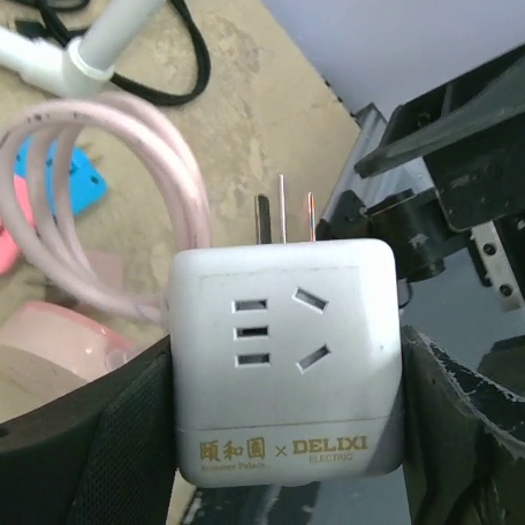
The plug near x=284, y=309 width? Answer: around 5.3 cm
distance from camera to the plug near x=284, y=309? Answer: around 11.7 cm
